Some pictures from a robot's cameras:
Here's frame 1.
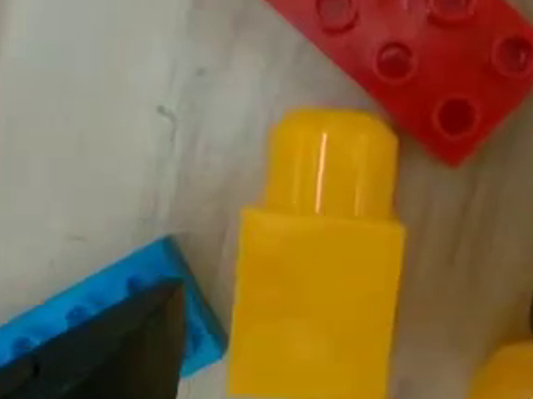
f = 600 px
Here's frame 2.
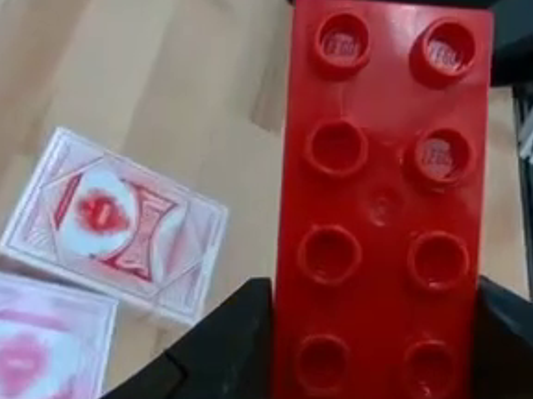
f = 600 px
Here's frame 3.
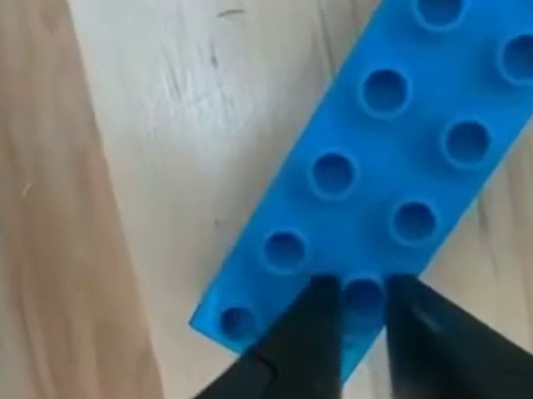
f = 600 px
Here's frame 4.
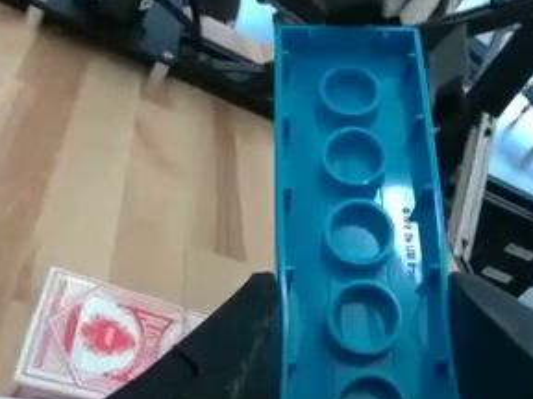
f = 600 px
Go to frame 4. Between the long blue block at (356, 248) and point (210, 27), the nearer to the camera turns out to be the long blue block at (356, 248).
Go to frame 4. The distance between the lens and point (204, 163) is 469 mm.
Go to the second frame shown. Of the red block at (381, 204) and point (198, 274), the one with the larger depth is point (198, 274).
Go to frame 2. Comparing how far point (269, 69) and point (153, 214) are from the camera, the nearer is point (153, 214).
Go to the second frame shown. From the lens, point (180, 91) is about 349 mm away.
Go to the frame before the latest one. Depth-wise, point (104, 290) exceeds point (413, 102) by 27 mm.
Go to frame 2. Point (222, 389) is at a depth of 66 mm.
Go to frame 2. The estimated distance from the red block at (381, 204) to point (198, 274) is 204 mm.
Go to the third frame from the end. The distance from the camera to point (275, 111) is 381 mm.
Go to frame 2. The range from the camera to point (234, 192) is 340 mm.
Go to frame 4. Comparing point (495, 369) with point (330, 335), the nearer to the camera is point (495, 369).
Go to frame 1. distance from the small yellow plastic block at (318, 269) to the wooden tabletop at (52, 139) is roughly 79 mm
